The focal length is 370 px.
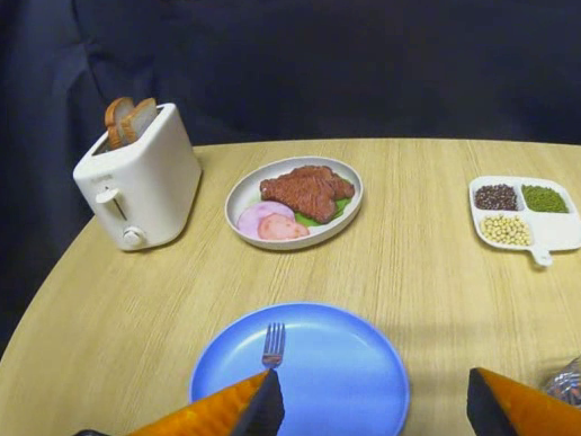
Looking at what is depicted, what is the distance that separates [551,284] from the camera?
327 mm

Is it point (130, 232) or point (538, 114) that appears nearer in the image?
point (130, 232)

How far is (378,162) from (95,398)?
0.568 m

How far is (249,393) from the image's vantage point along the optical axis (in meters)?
0.124

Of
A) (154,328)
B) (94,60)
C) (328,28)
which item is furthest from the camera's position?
(94,60)

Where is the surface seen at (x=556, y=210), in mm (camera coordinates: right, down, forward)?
(344, -15, 391)

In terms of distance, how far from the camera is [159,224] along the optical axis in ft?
1.637

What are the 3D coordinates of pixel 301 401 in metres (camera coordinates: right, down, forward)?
(0.001, 0.187, 0.294)

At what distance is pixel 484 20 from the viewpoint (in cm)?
49.4

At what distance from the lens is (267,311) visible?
0.363 meters

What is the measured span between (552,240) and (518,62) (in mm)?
414

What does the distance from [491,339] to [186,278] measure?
0.368 m

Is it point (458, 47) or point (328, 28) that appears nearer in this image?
point (458, 47)

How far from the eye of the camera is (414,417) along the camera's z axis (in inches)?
10.24

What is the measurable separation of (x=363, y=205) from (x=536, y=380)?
342mm

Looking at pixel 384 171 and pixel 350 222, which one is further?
pixel 384 171

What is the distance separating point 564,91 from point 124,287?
846 millimetres

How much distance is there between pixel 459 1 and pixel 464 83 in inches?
7.34

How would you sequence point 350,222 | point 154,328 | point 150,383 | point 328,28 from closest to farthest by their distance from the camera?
point 150,383, point 154,328, point 350,222, point 328,28

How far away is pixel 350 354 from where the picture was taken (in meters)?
0.321

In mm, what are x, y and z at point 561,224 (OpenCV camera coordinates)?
(333, 7, 369)

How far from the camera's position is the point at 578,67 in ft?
1.577

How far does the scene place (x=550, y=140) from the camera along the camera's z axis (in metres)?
0.607
